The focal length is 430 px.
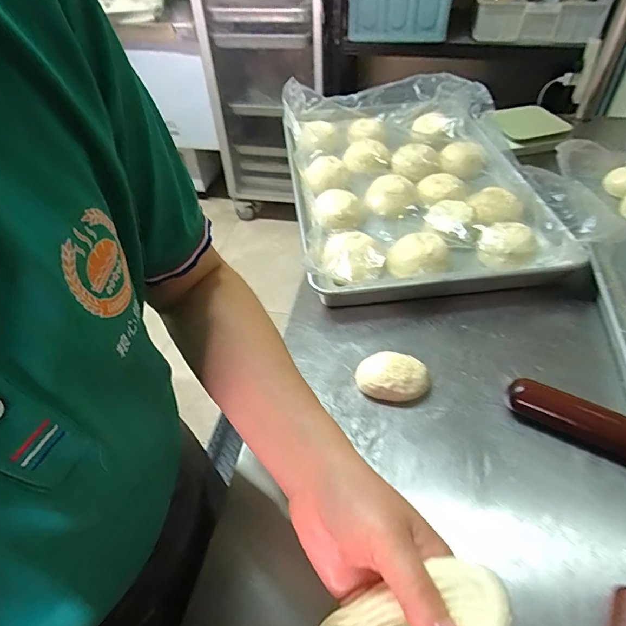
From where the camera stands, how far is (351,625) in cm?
22.8

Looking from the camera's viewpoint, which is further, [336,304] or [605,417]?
[336,304]

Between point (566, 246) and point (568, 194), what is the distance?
0.101 meters

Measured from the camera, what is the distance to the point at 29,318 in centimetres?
18.0

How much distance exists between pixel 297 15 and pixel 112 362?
1815 mm

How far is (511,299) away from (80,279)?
578 mm

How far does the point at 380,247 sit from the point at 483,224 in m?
0.159

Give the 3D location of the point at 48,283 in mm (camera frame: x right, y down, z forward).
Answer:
(-114, -12, 186)

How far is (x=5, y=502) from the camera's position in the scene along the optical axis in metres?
0.174

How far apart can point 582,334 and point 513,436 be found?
200mm

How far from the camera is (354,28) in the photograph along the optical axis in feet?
5.658

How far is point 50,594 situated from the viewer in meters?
0.212

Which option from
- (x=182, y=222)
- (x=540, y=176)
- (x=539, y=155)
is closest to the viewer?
(x=182, y=222)

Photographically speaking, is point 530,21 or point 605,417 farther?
point 530,21

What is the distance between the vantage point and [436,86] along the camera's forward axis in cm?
102.1

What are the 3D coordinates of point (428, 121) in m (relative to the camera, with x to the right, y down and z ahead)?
(0.258, -0.428, 0.981)

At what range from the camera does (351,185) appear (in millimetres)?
799

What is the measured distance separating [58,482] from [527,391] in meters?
0.454

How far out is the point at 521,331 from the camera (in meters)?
0.587

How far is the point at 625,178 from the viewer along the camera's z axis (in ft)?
2.520

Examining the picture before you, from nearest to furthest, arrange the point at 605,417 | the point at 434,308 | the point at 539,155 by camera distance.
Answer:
the point at 605,417 → the point at 434,308 → the point at 539,155

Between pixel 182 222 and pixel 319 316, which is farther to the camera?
pixel 319 316

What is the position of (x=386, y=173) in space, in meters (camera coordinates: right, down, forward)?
(0.140, -0.264, 0.830)
